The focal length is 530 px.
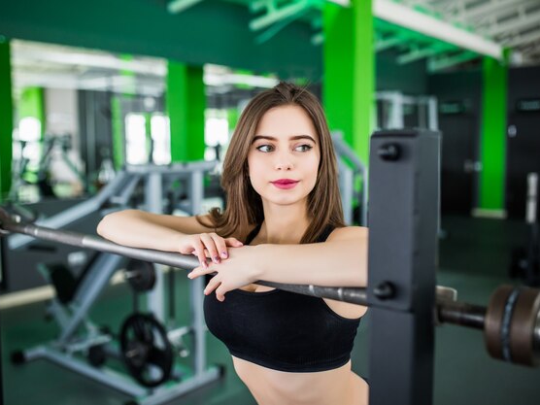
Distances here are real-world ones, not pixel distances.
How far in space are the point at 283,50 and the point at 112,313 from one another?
3.59 metres

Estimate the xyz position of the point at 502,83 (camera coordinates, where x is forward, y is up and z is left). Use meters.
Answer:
(9.63, 2.14, -4.16)

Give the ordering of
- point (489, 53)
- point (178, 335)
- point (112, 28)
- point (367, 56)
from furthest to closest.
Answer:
1. point (489, 53)
2. point (367, 56)
3. point (112, 28)
4. point (178, 335)

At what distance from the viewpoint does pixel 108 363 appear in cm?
316

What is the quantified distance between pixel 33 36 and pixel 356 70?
291cm

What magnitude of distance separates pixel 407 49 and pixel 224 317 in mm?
8623

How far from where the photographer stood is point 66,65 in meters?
11.1

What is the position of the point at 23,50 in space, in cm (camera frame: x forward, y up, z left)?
(745, 214, 348)

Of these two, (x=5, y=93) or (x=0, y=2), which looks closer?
(x=0, y=2)

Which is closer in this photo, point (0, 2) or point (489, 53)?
point (0, 2)

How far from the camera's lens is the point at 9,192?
526 cm

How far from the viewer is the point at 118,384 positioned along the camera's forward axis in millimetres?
2779

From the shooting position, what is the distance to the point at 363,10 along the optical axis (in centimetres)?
530

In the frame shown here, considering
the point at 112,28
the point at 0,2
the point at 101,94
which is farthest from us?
the point at 101,94

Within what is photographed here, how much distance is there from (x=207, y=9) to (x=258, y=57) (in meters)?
0.85

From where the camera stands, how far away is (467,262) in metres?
5.61

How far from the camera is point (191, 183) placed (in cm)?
282

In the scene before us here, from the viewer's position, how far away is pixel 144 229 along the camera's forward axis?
1.01 meters

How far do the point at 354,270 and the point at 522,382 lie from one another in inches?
103

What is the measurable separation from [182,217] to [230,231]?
148 mm

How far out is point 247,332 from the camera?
991 mm

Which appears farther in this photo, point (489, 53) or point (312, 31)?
point (489, 53)

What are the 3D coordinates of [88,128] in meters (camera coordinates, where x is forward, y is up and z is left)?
(12.30, 1.72, 4.22)
